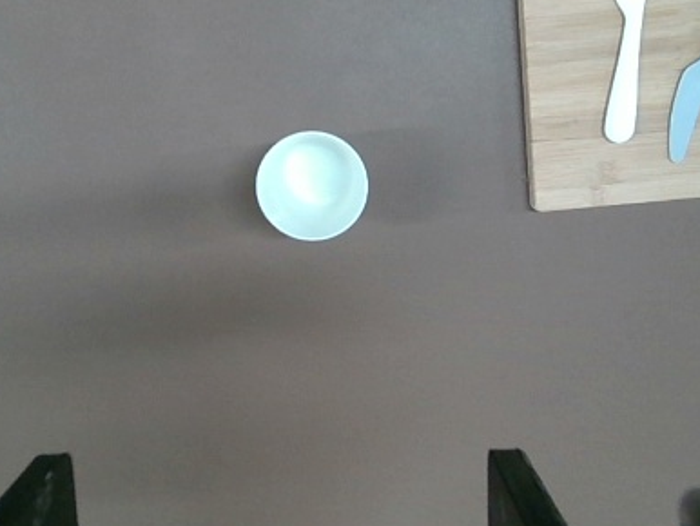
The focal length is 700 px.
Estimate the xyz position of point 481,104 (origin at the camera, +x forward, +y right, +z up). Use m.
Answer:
(0.548, 0.103, 0.125)

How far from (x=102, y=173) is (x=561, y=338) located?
400 millimetres

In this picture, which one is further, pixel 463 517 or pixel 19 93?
pixel 463 517

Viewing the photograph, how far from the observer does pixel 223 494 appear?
2.046 ft

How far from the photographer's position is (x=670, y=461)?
61.9 cm

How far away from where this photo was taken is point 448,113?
1.804 feet

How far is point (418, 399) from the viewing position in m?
0.605

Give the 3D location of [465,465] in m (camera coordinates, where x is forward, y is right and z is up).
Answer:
(0.619, 0.098, -0.172)

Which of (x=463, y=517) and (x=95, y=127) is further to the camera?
(x=463, y=517)

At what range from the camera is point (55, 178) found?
1.833ft

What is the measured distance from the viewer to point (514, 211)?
568 mm

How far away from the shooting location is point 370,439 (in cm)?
61.3

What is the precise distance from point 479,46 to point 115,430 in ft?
1.448

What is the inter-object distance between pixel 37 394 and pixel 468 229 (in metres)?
0.391

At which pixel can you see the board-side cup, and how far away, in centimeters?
[314, 187], 54.0 centimeters

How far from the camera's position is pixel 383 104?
548 millimetres

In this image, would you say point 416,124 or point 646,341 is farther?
point 646,341

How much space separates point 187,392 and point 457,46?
14.24 inches
